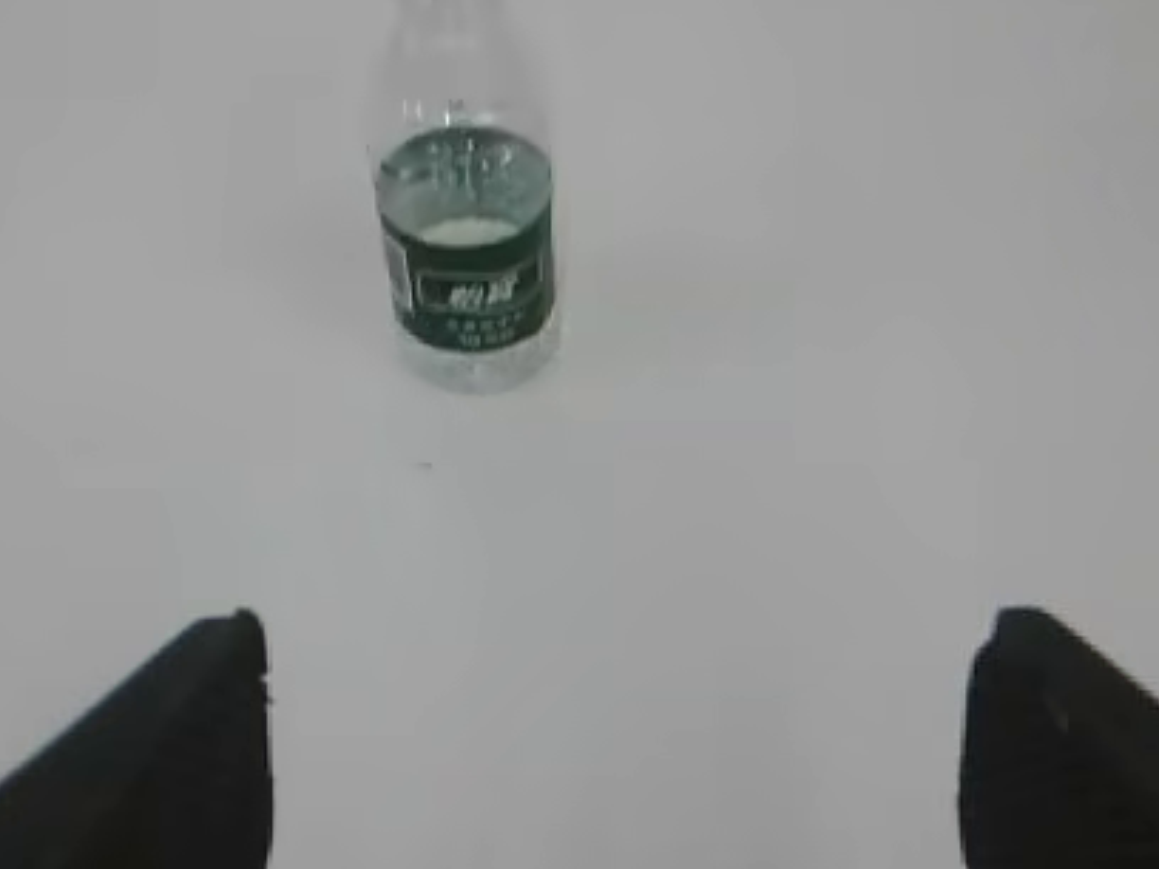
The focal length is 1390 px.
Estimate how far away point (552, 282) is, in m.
0.49
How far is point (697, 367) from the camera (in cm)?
51.5
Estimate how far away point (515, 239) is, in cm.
45.0
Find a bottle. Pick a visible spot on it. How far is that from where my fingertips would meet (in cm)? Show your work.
Where the fingertips would meet: at (606, 658), depth ≈ 12.1 cm
Bottle: at (458, 154), depth ≈ 43.0 cm
Forward = object depth − fingertip depth = 43.0 − 12.1 = 30.9 cm
Right of the fingertips ≈ -4.8 cm
Down from the fingertips ≈ -9.1 cm
Straight-line distance = √(forward² + right² + down²) = √(30.9² + (-4.8)² + (-9.1)²) = 32.6 cm
